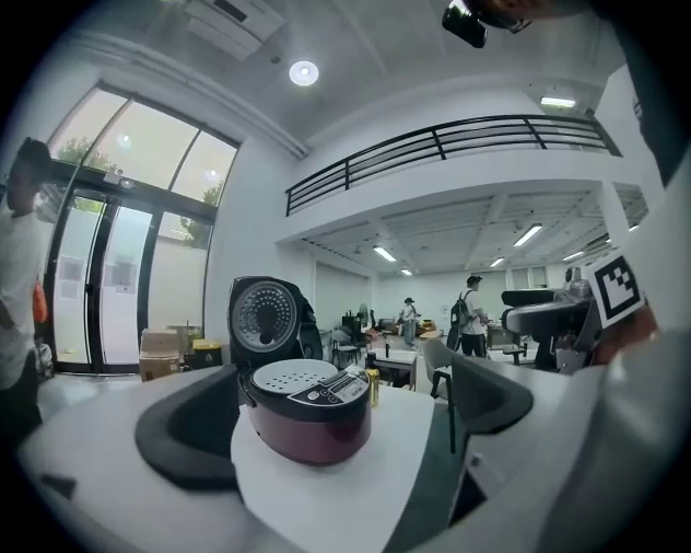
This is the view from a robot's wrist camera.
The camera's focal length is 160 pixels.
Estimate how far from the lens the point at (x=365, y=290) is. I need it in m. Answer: 6.163 m
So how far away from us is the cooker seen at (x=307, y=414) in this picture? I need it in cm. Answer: 22.4 cm
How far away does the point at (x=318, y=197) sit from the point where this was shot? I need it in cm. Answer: 294.6 cm
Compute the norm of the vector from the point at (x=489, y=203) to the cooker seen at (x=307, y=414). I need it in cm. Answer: 304.2 cm
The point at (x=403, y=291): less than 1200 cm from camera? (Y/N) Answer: Y
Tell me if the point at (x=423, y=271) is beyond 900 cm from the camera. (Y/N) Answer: N
